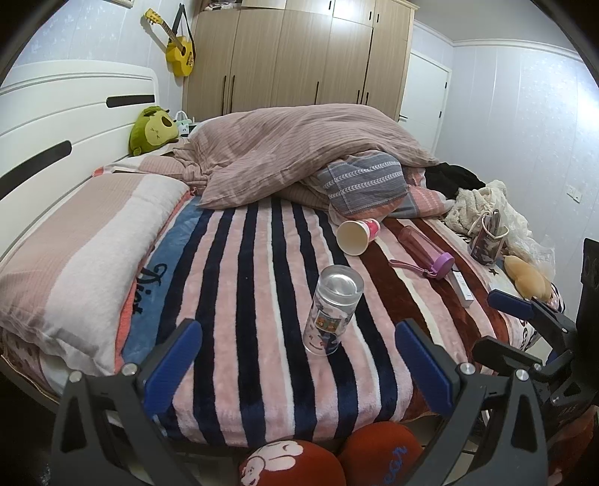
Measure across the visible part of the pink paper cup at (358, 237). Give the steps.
Real size ≈ 8.1 cm
Edge pixels: (357, 220), (360, 255)
Apparent size = √((360 − 357)² + (255 − 220)²) = 35 px
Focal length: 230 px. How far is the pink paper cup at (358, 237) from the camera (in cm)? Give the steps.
Depth = focal length × real size ÷ apparent size = 230 × 8.1 ÷ 35 = 53.2 cm
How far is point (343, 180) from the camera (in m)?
0.629
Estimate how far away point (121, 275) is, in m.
0.296
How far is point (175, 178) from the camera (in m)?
0.700
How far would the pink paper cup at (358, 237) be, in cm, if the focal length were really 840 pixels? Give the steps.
Depth = focal length × real size ÷ apparent size = 840 × 8.1 ÷ 35 = 194.4 cm
